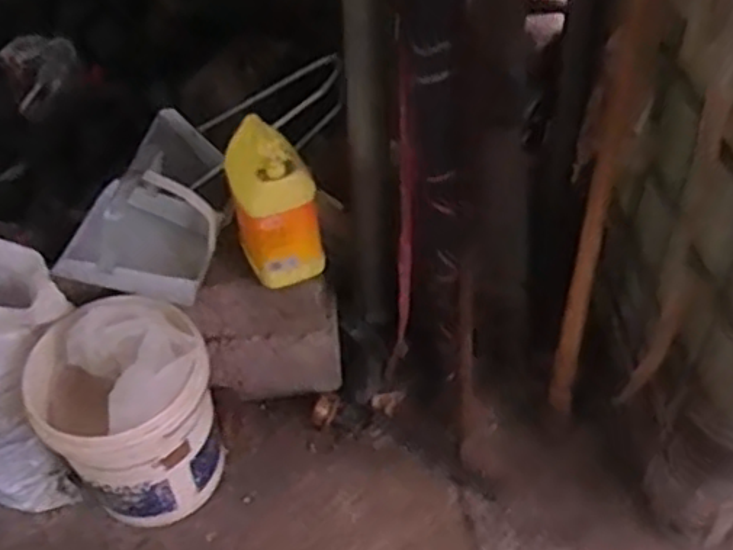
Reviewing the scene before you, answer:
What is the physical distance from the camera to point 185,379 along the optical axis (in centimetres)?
139.3

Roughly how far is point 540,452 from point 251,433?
0.586m

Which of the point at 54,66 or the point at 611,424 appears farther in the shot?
the point at 54,66

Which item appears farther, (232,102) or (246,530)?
(232,102)

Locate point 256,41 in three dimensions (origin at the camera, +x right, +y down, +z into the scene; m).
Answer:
(-0.255, -0.539, 1.932)

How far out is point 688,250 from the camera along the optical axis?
1.306 m

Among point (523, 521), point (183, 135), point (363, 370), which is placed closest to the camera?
point (523, 521)

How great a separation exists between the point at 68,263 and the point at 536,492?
967mm

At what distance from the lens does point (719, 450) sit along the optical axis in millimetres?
1373

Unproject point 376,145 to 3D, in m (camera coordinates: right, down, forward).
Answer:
(0.018, -0.236, 1.543)

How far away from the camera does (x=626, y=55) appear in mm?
1287

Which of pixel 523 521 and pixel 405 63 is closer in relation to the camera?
pixel 405 63

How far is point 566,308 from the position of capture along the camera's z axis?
1.586m

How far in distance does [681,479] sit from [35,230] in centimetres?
136.2

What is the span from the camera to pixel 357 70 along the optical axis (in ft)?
4.794

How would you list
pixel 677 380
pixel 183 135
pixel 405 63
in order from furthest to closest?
1. pixel 183 135
2. pixel 677 380
3. pixel 405 63

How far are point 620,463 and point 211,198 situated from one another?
996 mm

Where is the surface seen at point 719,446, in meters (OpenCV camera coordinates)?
(0.560, 0.272, 1.370)

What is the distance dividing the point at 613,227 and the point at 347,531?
0.777 meters

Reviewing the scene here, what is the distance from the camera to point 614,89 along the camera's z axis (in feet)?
4.428

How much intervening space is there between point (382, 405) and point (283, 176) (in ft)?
1.839

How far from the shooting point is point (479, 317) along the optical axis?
1713 mm

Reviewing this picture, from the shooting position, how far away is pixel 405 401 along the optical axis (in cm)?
175.1
